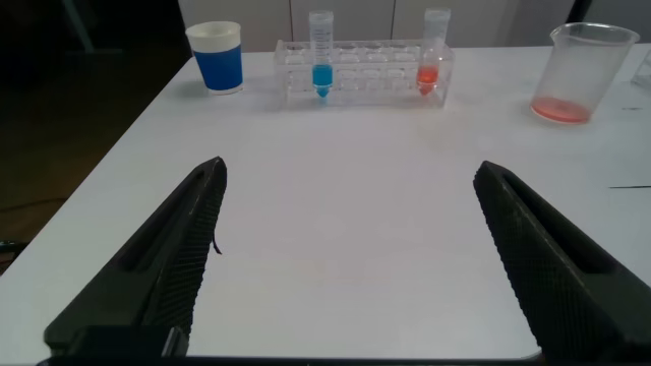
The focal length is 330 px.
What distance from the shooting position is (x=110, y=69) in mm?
2627

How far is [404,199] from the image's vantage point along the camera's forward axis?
1.063 ft

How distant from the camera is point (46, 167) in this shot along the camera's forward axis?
1.690 metres

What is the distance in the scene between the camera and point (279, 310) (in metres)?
0.240

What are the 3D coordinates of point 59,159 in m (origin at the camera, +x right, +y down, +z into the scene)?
(-1.392, -0.121, 1.742)

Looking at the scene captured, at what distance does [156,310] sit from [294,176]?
28.8cm

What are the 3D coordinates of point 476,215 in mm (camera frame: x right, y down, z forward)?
(147, 31, 306)

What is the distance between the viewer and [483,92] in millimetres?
499

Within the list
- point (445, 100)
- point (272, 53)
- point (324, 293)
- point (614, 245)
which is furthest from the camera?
point (272, 53)

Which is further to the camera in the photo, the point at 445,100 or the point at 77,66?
the point at 77,66

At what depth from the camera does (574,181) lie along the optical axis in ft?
1.118

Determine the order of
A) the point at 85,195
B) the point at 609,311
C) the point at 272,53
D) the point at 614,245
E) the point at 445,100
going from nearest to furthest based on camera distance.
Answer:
the point at 609,311
the point at 614,245
the point at 85,195
the point at 445,100
the point at 272,53

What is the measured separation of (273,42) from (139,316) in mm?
1387

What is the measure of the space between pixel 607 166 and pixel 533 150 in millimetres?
74

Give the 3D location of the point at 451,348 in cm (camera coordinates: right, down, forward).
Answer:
(8.8, 11.1, 21.8)

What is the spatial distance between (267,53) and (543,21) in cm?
108.0

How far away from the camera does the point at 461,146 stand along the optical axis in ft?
1.284

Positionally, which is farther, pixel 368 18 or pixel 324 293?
pixel 368 18

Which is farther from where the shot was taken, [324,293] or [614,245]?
[614,245]

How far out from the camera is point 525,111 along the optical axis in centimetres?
45.2

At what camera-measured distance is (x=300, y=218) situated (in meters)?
0.309

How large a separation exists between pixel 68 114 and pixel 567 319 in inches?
105.72

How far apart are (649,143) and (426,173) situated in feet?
0.920
